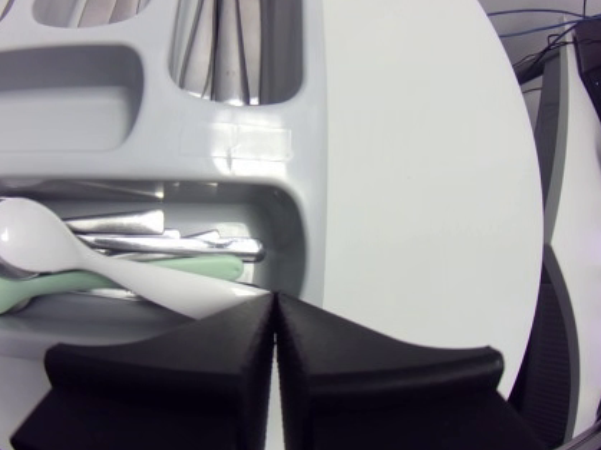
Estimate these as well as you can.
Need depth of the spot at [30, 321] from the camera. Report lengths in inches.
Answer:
3.7 inches
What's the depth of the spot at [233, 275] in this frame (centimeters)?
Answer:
13.9 centimeters
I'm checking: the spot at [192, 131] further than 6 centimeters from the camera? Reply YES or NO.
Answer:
YES
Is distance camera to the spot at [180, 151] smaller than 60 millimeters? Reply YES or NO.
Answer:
NO
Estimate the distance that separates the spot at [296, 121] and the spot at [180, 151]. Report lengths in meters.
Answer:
0.045 meters
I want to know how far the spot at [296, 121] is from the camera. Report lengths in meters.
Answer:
0.119 meters
